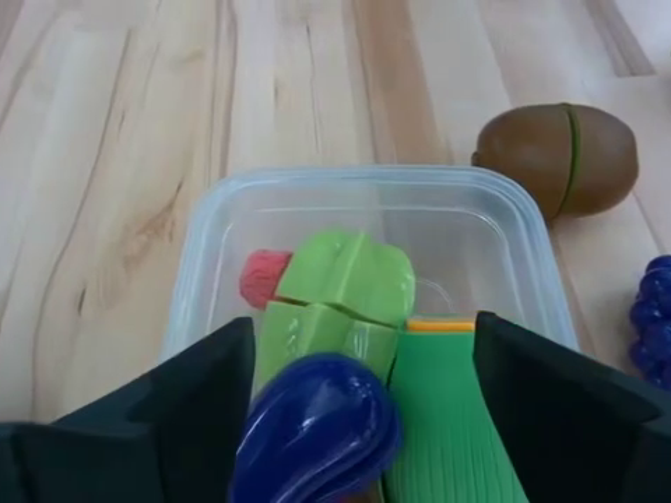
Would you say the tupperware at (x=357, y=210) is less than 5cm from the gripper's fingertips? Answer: nope
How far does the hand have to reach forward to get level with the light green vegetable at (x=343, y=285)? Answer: approximately 1.8in
